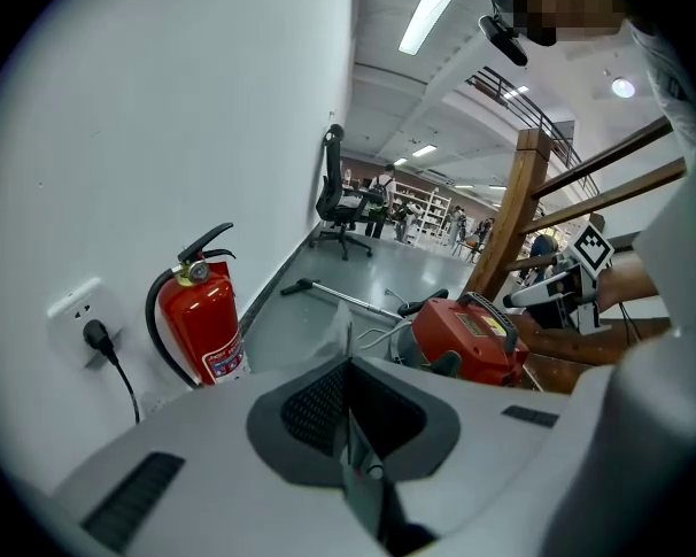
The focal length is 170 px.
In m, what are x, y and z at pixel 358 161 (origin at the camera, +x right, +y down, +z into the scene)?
(0.377, -3.952, 5.154)

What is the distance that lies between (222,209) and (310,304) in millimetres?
617

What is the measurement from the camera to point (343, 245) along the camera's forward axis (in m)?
1.624

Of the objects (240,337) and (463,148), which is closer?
(240,337)

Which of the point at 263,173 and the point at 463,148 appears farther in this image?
the point at 463,148

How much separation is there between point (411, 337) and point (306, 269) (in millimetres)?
1036

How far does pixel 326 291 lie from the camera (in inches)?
36.15

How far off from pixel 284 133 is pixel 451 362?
0.884 m

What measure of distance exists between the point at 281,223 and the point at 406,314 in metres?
0.797

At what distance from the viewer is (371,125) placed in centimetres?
345.2

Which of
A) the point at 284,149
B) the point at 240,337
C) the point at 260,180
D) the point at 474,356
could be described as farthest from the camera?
the point at 284,149

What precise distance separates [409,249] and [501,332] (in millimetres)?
2512

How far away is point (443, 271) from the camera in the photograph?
2.049m

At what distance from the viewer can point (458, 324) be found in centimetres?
25.1

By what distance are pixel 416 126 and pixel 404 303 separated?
4.174 meters

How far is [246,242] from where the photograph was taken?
535 mm

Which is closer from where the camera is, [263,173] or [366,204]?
[263,173]

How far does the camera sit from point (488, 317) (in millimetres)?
304

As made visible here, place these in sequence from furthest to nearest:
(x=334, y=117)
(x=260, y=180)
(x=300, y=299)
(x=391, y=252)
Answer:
(x=391, y=252)
(x=334, y=117)
(x=300, y=299)
(x=260, y=180)

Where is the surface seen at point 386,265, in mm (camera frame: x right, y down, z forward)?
(384, -126, 1701)

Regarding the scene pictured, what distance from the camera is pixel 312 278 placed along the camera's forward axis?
113.9 cm

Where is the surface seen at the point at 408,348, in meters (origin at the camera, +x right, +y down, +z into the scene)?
(0.111, 0.130, 0.299)

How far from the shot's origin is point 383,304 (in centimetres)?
106.5
